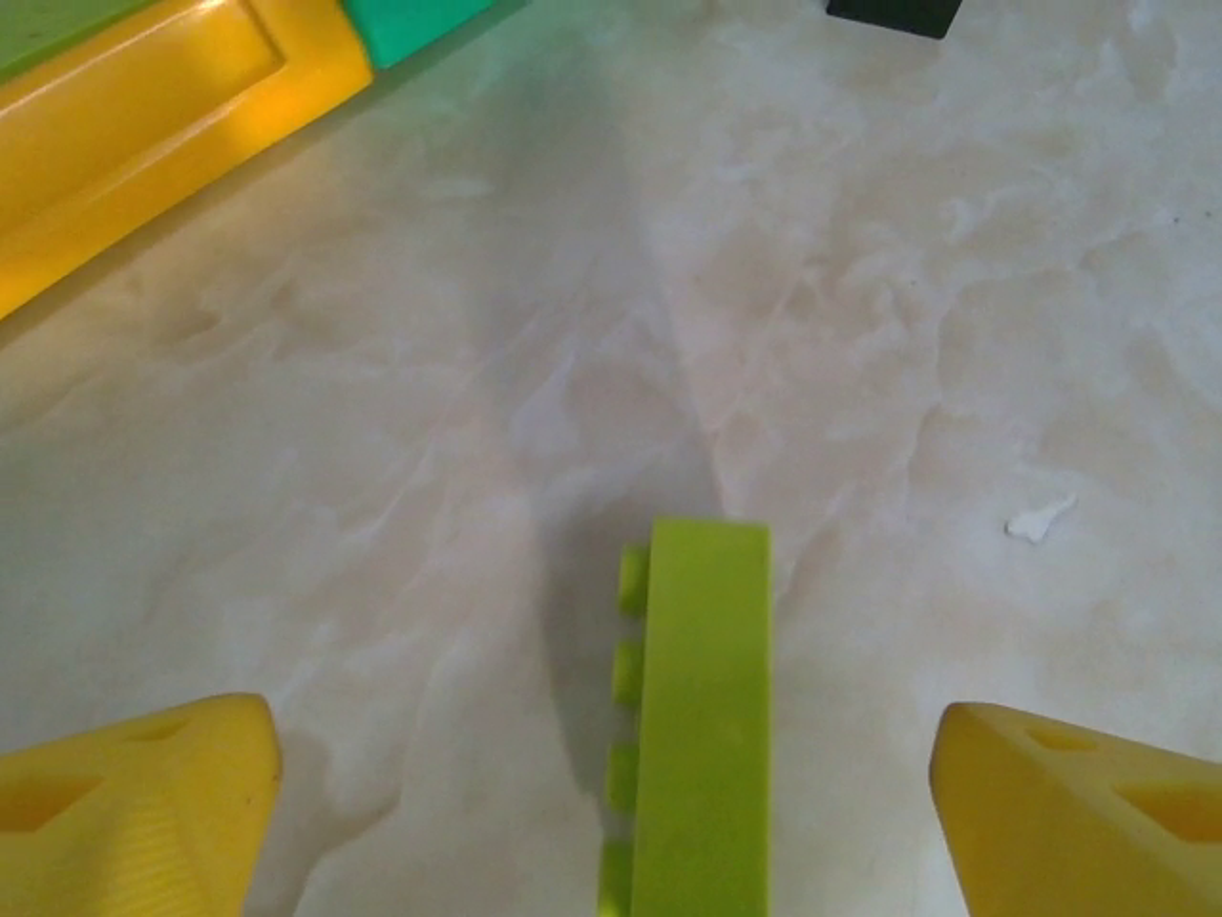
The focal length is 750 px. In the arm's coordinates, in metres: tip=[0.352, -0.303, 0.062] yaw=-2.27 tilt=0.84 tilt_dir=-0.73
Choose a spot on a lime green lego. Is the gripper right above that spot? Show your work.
Lime green lego: at (694, 784)
Going straight down, the gripper lands at: (596, 747)
Offset right in the image ≈ 0.013 m
Offset up in the image ≈ -0.006 m
Image right, in the arm's axes = (cos(yaw), sin(yaw)) = (cos(-2.27), sin(-2.27)) = (-0.644, -0.765)
Image up, in the arm's axes = (-sin(yaw), cos(yaw)) = (0.765, -0.644)
Move = offset right * image right + offset up * image up = 0.013 * (-0.644, -0.765) + (-0.006) * (0.765, -0.644) = (-0.013, -0.006) m
Target = tip + move = (0.352, -0.303) + (-0.013, -0.006) = (0.339, -0.309) m
Length of the move = sqrt((-0.013)^2 + (-0.006)^2) = 0.014 m
Lined up (within 0.02 m)? 0.014 < 0.02, so yes
